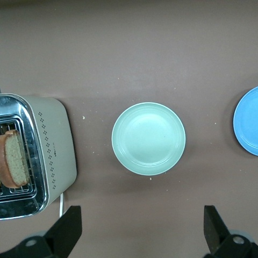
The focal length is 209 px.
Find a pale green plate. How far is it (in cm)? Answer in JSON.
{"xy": [148, 138], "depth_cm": 57.9}
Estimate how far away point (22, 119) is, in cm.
39.8
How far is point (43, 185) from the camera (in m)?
0.416
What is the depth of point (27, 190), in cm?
41.4
